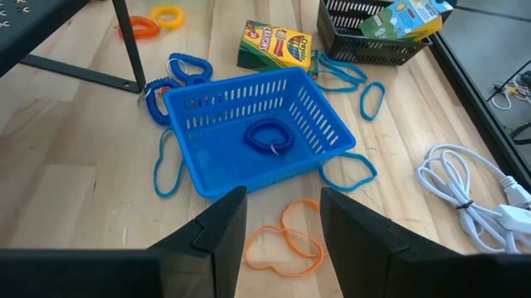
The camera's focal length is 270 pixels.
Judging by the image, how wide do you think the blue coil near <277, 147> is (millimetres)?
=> 56 millimetres.
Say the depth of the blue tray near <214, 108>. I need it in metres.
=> 0.28 metres.
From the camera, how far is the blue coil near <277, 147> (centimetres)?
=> 29 centimetres.
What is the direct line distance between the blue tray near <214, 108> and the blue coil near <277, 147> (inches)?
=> 3 inches.
